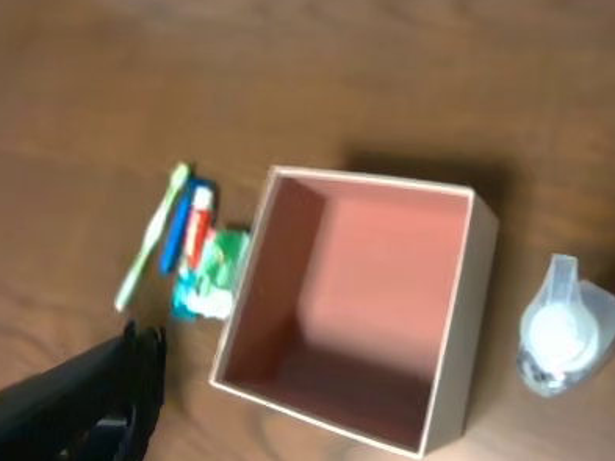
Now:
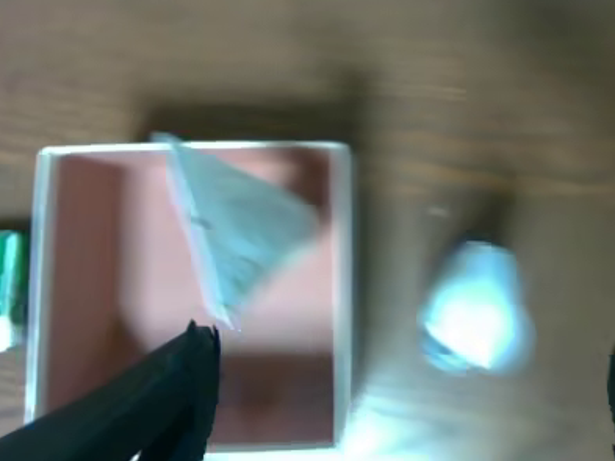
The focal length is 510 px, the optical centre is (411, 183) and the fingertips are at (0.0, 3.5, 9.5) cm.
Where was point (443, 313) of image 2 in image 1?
[536, 331]
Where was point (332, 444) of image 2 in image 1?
[417, 451]
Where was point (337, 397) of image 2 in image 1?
[429, 415]
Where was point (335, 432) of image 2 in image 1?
[422, 443]
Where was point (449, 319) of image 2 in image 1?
[540, 336]
